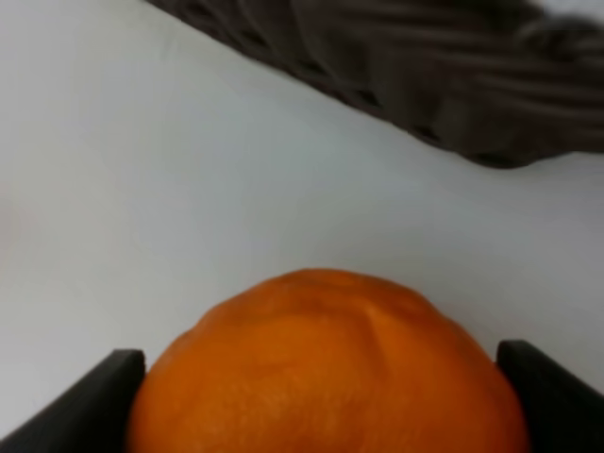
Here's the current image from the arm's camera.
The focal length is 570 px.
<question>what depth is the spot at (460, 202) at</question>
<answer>19.4 cm</answer>
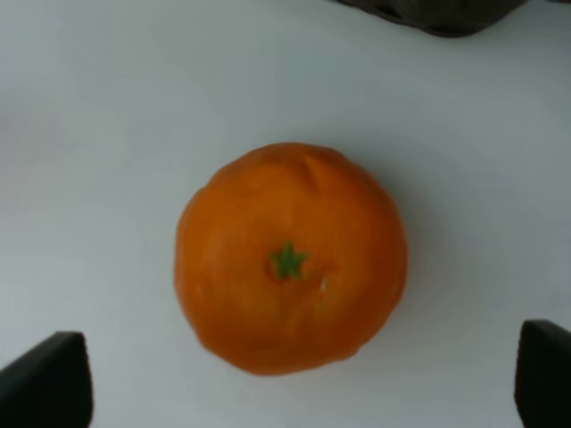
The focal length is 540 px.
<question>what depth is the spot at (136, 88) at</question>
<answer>22.1 cm</answer>
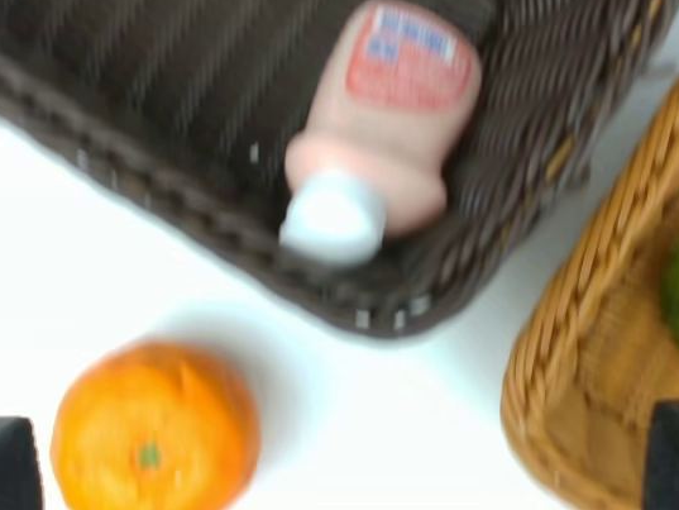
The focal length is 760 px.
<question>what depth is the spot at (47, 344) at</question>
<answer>30.8 cm</answer>
